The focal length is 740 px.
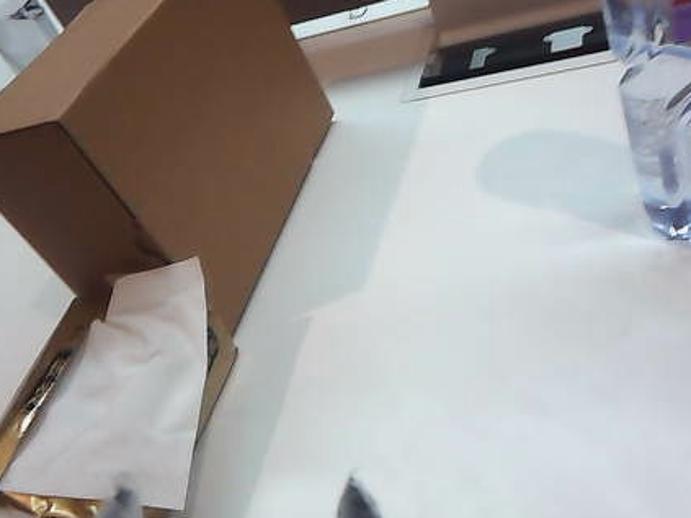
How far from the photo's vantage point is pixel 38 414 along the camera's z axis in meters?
0.38

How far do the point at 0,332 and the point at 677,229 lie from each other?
47.5 cm

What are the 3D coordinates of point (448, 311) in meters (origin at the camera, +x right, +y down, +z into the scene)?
(0.056, 0.028, 0.411)

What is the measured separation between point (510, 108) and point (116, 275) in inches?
11.46

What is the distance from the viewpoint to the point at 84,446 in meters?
0.36

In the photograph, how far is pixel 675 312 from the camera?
0.36m

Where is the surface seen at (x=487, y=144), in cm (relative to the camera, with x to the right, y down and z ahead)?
(9.6, -7.8, 50.4)

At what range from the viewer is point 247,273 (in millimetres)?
474

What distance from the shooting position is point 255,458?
15.32 inches

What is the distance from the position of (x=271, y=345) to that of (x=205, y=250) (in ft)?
0.23

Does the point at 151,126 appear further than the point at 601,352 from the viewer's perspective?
Yes

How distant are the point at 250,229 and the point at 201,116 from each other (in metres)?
0.08

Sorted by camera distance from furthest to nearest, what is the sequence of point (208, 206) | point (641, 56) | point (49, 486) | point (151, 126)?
1. point (208, 206)
2. point (151, 126)
3. point (49, 486)
4. point (641, 56)

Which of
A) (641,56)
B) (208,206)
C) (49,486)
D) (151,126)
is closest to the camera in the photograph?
(641,56)

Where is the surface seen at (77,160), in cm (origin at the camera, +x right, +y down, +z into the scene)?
(-13.4, -4.9, 36.4)

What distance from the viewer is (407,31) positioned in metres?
0.67

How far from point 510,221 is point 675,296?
10.6cm

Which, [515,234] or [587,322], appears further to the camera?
[515,234]

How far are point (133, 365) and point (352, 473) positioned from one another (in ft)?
0.40

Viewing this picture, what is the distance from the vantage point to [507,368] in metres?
0.37

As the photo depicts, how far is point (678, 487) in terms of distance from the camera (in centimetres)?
30.2

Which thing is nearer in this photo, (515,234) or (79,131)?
(79,131)

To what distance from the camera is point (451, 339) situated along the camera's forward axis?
39.6cm
